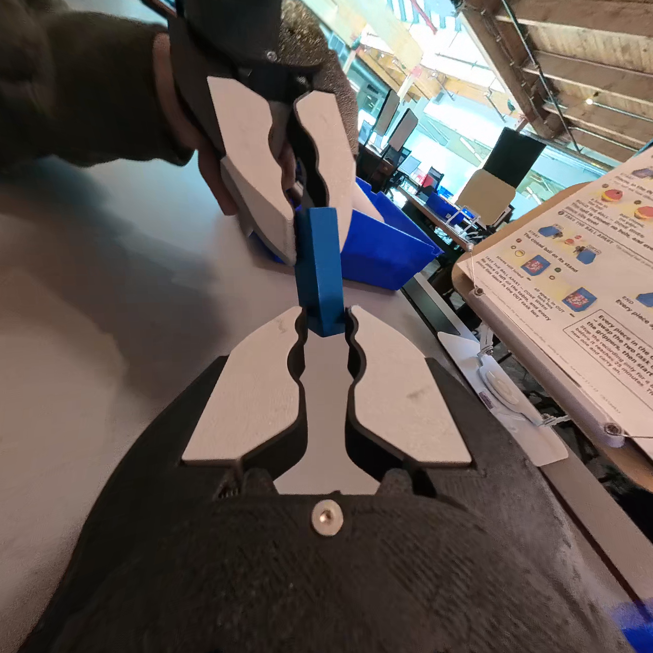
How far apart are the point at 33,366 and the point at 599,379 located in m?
0.455

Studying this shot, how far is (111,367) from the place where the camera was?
0.162 metres

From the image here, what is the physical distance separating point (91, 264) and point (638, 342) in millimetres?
506

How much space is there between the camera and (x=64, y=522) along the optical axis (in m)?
0.112

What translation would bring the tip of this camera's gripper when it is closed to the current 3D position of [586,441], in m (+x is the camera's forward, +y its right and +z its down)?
(2.206, 2.228, 0.996)

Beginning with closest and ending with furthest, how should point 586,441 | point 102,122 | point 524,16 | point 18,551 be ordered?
point 18,551, point 102,122, point 586,441, point 524,16

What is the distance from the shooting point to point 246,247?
0.335 metres

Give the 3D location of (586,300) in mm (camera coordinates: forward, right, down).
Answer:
(317, 300, -30)

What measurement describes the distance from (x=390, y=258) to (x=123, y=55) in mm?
345

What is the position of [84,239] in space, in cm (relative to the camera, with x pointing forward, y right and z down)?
(21.4, -18.9, -6.8)

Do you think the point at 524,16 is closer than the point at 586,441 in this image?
No

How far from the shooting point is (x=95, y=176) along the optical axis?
0.901 feet

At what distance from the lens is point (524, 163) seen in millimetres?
1544

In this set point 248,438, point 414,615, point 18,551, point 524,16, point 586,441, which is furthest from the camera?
point 524,16

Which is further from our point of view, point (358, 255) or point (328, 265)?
point (358, 255)

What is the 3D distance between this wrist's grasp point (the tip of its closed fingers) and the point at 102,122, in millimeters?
202

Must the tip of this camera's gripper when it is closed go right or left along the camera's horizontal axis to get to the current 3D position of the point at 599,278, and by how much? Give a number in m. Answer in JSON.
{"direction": "right", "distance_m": 0.318}

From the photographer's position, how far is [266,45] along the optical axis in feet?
0.450

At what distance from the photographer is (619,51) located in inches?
150.08

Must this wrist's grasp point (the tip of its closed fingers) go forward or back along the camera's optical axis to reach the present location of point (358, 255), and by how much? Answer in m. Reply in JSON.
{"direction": "forward", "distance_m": 0.246}

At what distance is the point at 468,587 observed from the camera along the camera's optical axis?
0.138ft

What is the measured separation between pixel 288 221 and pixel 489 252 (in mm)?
362

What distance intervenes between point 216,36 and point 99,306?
0.168m

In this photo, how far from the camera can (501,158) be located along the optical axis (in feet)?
5.373

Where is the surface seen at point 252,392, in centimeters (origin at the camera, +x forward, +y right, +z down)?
(8.0, -2.2, 1.9)

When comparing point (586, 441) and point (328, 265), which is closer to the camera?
point (328, 265)

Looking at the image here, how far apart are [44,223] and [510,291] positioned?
0.471m
